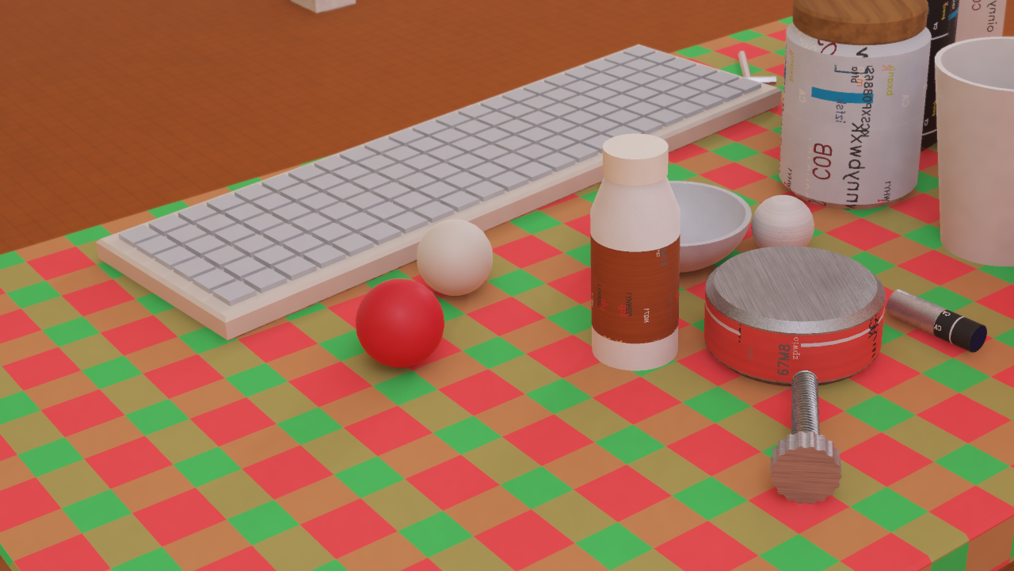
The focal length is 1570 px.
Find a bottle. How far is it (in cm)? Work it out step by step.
Location: (634, 256)
Edge pixels: (635, 134), (635, 369)
Size in the image = 369 - 134 = 235 px
Actual size ~ 11.3 cm
Distance from the camera = focal length * actual size / size in the image = 1570 * 11.3 / 235 = 75.5 cm
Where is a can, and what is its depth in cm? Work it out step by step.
Location: (794, 315)
Edge pixels: (704, 316), (883, 316)
Size in the image = 883 - 704 = 179 px
Actual size ~ 8.3 cm
Distance from the camera = focal length * actual size / size in the image = 1570 * 8.3 / 179 = 72.8 cm
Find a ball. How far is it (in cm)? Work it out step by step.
Location: (399, 323)
Edge pixels: (400, 278), (400, 367)
Size in the image = 367 - 278 = 89 px
Actual size ~ 4.2 cm
Distance from the camera = focal length * actual size / size in the image = 1570 * 4.2 / 89 = 74.1 cm
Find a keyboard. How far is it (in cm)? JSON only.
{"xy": [418, 185], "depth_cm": 90.8}
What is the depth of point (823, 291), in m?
0.74
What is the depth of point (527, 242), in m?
0.88
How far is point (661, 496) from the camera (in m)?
0.66
